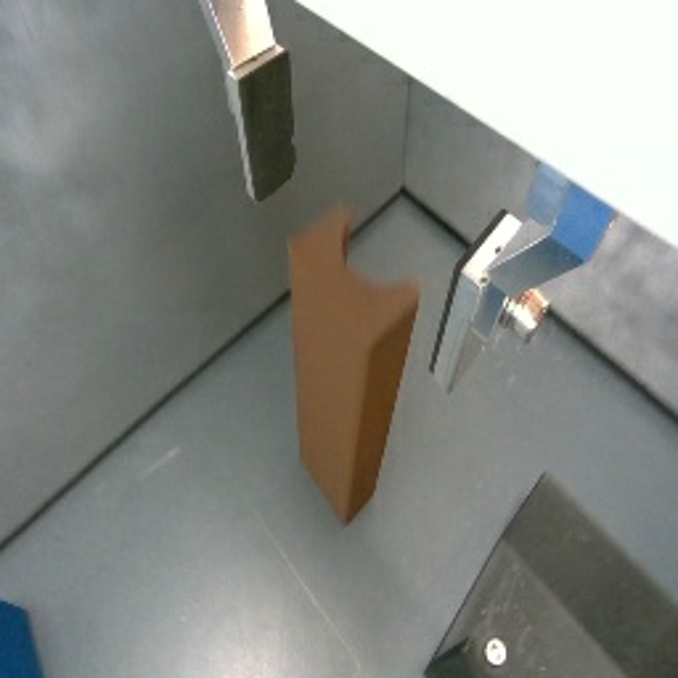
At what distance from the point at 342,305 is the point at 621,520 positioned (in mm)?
243

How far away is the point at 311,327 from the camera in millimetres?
173

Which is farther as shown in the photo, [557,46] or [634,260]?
[634,260]

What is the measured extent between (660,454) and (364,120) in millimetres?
303

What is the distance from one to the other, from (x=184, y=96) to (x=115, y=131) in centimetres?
5.0

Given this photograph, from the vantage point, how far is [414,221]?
0.392m

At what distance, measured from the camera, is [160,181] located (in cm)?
28.3

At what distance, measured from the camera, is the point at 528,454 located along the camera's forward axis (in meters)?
0.289

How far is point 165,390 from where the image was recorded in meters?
0.291

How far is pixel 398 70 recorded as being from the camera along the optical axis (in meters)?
0.388

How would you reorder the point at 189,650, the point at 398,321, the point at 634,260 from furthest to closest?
the point at 634,260 → the point at 189,650 → the point at 398,321

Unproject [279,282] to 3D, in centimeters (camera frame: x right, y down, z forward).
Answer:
(-4.2, -3.4, 33.4)

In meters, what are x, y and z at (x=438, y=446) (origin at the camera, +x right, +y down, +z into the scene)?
(0.075, 0.057, 0.290)

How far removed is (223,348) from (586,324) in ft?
0.928

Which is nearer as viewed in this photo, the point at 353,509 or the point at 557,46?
the point at 557,46

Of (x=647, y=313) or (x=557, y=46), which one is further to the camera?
(x=647, y=313)

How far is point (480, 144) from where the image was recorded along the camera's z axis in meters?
0.365

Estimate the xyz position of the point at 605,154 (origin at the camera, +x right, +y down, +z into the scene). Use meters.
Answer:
(0.041, -0.021, 0.062)

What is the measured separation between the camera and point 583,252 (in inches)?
3.28

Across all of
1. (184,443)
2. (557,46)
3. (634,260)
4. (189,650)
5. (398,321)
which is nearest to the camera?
(557,46)

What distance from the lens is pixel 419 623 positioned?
239 millimetres

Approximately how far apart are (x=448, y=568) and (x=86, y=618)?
215mm
